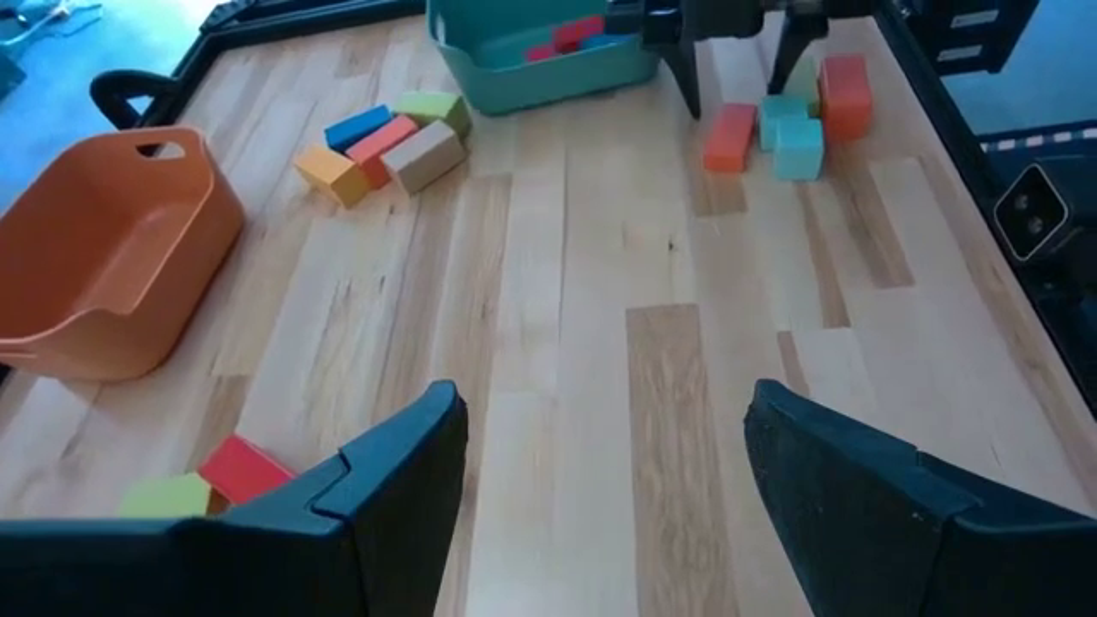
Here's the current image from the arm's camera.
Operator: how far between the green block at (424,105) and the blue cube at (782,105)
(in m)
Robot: Approximately 0.300 metres
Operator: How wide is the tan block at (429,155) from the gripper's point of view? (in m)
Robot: Approximately 0.039 metres
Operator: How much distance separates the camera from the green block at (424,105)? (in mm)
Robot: Approximately 495 millimetres
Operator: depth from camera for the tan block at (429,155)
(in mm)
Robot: Approximately 460 millimetres
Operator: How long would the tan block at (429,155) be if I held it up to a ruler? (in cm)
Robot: Approximately 6.3 centimetres
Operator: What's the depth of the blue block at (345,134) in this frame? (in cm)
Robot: Approximately 48.7 centimetres
